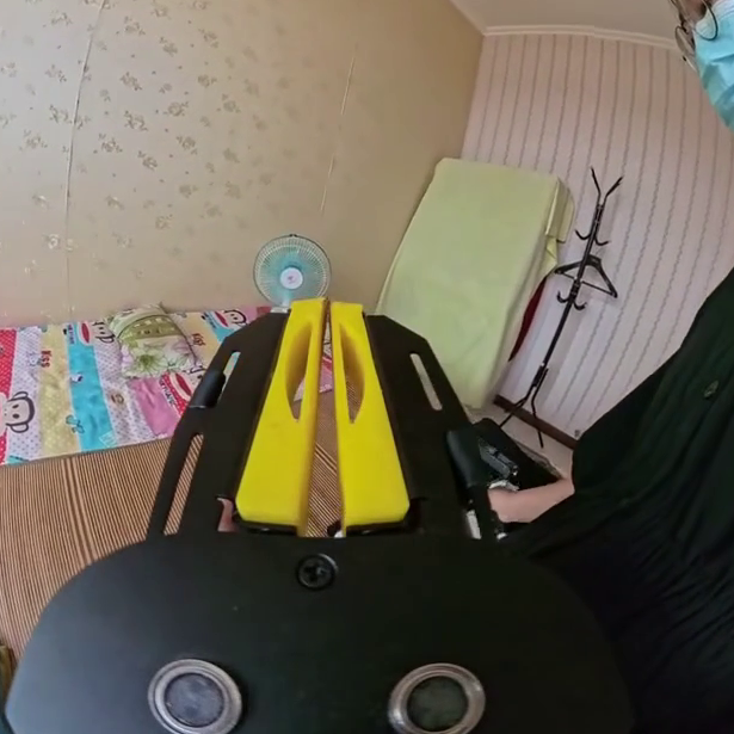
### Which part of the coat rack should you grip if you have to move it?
its central pole

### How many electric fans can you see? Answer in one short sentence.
There is one electric fan.

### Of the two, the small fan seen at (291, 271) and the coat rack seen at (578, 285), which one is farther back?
the coat rack

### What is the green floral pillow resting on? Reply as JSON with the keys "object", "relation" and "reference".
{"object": "green floral pillow", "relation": "on", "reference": "colourful monkey-print sheet"}

